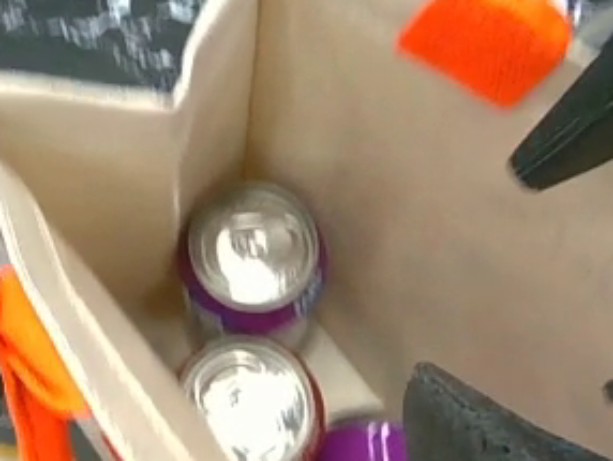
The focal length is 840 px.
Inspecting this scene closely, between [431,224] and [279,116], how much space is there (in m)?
0.07

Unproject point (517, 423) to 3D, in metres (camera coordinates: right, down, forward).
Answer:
(0.028, 0.025, 0.113)

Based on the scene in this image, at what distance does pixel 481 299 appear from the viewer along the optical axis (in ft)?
1.10

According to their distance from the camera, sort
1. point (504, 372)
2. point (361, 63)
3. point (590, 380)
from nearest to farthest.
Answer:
1. point (361, 63)
2. point (590, 380)
3. point (504, 372)

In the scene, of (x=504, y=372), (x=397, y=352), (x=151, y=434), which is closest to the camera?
(x=151, y=434)

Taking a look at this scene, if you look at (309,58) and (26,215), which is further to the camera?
(309,58)

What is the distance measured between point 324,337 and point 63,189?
9.09 inches

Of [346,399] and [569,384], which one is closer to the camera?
[569,384]

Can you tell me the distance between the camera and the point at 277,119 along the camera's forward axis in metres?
0.33

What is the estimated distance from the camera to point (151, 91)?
507 millimetres

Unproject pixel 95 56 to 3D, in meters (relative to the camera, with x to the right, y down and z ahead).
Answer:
(-0.130, -0.107, 0.510)

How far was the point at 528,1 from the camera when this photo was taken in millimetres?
229

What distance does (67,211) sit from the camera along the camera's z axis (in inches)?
10.31

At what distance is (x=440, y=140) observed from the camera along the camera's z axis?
0.29 metres

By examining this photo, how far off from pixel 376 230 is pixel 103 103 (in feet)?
0.55

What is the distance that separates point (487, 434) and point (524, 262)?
204 mm

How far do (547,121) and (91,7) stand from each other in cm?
40.4

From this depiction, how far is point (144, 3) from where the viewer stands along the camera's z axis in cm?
52.9

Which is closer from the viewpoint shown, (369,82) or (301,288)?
(369,82)

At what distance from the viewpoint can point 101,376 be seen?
0.620ft

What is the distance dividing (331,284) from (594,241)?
6.73 inches

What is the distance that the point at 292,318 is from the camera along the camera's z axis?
1.168 ft

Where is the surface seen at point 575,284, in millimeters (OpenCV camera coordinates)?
(88, 18, 288)
